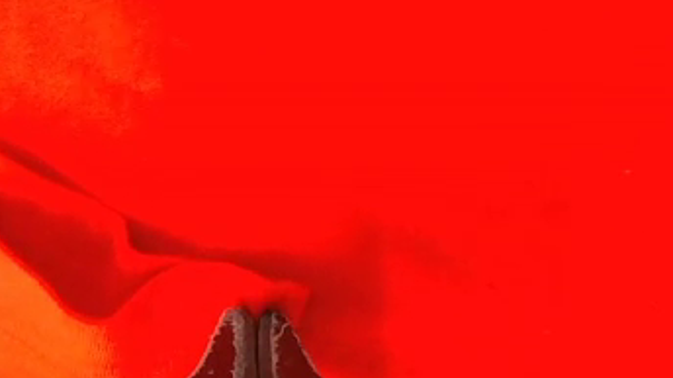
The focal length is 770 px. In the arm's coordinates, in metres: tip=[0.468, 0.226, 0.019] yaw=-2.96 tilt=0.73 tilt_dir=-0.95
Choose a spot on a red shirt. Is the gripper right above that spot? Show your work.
Red shirt: pixel (572, 47)
Where the gripper would land: (270, 319)
Gap right in the image ≈ 0.053 m
Gap up in the image ≈ 0.053 m
Image right, in the arm's axes = (cos(yaw), sin(yaw)) = (cos(-2.96), sin(-2.96)) = (-0.984, -0.181)
Image up, in the arm's axes = (-sin(yaw), cos(yaw)) = (0.181, -0.984)
Move = gap right × image right + gap up × image up = 0.053 × (-0.984, -0.181) + 0.053 × (0.181, -0.984) = (-0.043, -0.062) m
Target = tip + move = (0.468, 0.226) + (-0.043, -0.062) = (0.425, 0.164) m
Length of the move = √((-0.043)² + (-0.062)²) = 0.075 m
Lined up (within 0.02 m)? 0.075 ≥ 0.02, so no
